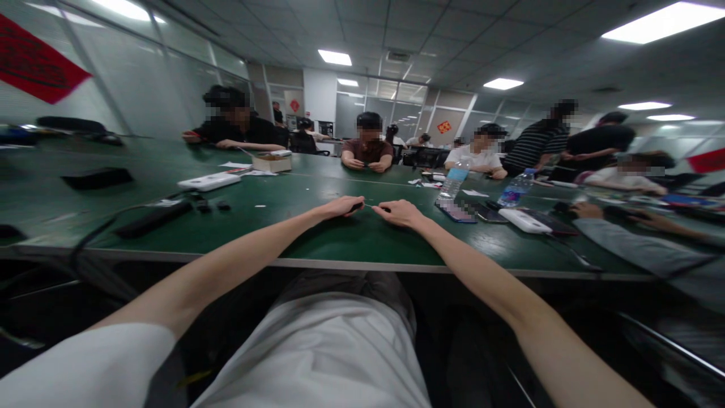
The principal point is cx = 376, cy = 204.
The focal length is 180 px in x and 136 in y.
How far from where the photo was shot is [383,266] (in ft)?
0.982

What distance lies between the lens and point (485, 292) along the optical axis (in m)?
0.260

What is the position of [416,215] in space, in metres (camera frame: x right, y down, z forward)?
(0.091, 0.032, 0.404)

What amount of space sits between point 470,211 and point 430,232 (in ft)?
0.971

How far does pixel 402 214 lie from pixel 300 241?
0.227 meters

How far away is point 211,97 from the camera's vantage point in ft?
3.476

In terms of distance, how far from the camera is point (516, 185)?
0.690 meters

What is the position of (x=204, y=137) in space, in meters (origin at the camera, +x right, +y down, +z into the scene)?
(-1.060, -0.551, 1.085)

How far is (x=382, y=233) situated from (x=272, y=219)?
0.878 feet

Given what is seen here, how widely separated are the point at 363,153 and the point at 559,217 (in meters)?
1.245

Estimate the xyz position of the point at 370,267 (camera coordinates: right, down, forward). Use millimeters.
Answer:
(-9, 141, 298)

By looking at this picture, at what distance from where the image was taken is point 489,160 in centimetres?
161.5

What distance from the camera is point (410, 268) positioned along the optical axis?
30.6 centimetres

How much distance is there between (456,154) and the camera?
154.3 cm

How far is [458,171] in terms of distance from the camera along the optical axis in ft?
2.058

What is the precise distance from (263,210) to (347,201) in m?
0.226

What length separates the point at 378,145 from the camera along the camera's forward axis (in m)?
1.375
